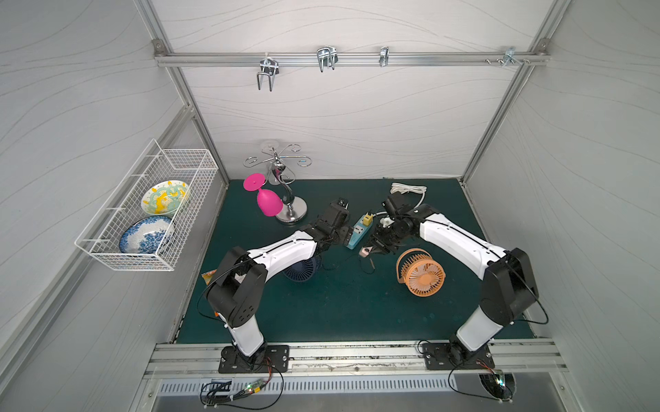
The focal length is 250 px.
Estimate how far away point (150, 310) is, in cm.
75.9
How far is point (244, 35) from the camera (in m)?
0.791
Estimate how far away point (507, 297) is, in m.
0.457
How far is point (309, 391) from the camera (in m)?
0.704
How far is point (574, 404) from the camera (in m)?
0.685
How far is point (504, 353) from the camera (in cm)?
77.2
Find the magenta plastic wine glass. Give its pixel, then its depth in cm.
(269, 203), 92.7 cm
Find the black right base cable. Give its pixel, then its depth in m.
(497, 400), 0.692 m
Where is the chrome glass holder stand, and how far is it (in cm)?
(294, 209), 111.9 cm
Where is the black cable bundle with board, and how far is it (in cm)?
(216, 395), 70.0 cm
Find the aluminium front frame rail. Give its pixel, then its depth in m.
(169, 361), 0.760 m
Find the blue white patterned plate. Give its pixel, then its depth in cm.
(144, 236), 63.7 cm
